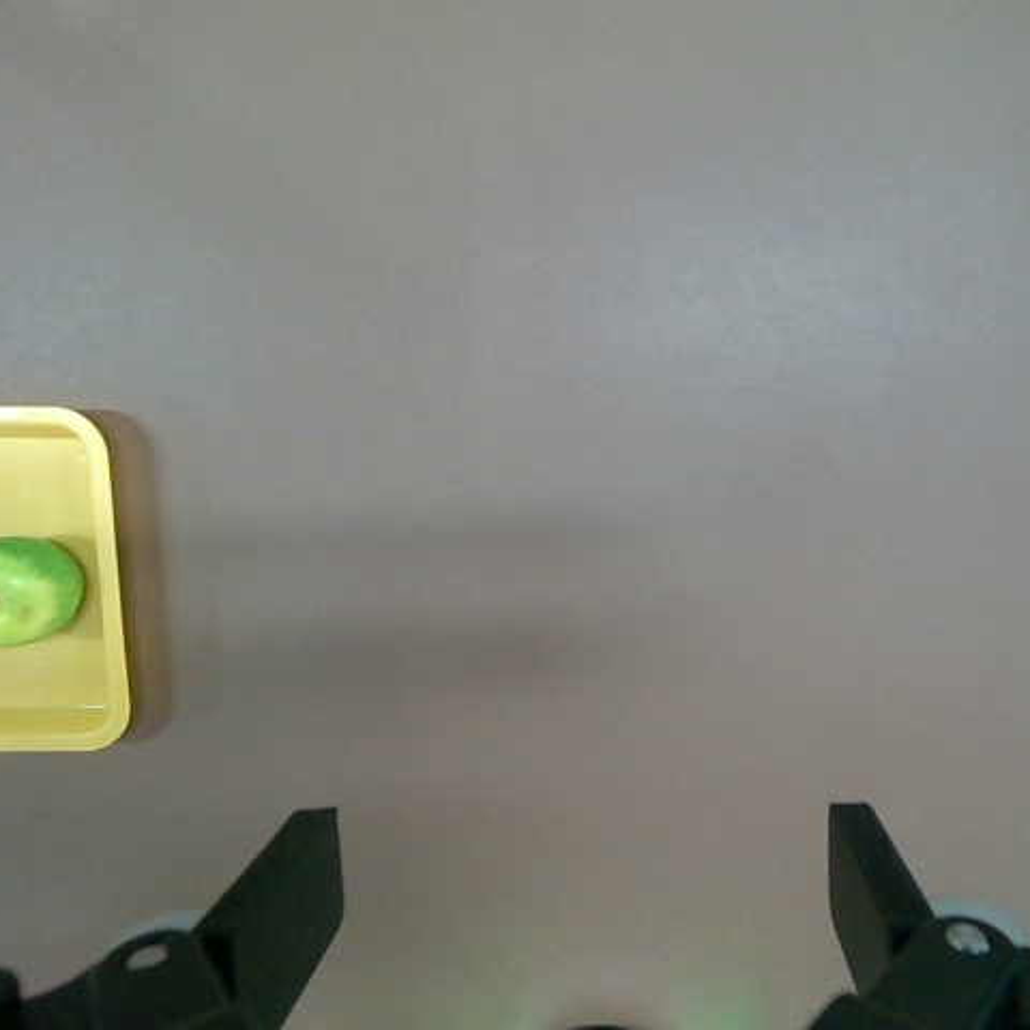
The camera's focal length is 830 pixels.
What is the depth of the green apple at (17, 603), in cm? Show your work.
True span ≈ 7.6 cm
Edges: (17, 537), (17, 644)
Span in the image = 644 − 537 = 107 px
Distance = focal length × true span / span in the image = 830 × 7.6 / 107 = 59.0 cm
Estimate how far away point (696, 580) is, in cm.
64.8
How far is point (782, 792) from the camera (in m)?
0.675
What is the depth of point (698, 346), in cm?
62.3
